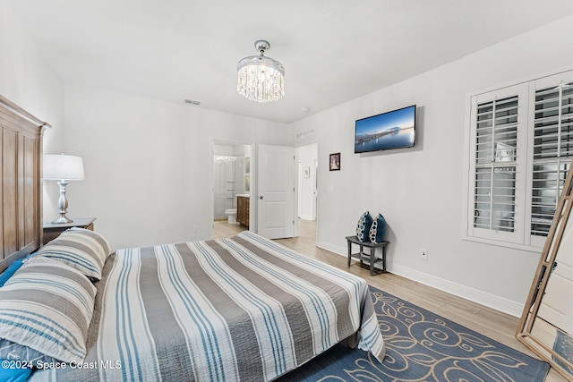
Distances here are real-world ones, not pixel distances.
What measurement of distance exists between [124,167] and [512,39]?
196 inches

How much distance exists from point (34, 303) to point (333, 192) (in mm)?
3864

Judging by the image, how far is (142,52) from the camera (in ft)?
8.34

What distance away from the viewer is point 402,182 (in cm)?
325

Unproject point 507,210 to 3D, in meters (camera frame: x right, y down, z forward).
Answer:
(2.10, 0.19, 2.33)

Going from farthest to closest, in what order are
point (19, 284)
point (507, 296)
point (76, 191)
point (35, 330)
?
point (76, 191)
point (507, 296)
point (19, 284)
point (35, 330)

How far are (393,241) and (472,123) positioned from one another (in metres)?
1.67

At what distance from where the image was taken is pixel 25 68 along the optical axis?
2.19 meters

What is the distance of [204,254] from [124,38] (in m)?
2.15

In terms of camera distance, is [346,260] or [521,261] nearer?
[521,261]

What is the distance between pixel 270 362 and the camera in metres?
1.27

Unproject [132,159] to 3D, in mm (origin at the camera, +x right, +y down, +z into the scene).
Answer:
(-2417, -493, 3865)

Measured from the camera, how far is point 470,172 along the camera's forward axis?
2.58 m

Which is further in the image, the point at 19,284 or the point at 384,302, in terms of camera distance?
the point at 384,302

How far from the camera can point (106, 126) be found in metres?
3.67

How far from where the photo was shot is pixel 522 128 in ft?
7.32

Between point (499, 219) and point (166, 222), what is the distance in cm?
445

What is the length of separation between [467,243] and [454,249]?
0.15 meters

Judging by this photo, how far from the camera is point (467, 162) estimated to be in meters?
2.60

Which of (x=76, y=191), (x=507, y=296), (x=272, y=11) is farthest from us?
(x=76, y=191)

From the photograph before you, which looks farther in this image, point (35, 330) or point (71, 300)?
point (71, 300)

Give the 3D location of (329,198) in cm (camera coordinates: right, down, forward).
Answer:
(77, 13, 444)

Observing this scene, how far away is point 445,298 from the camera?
2.61 metres
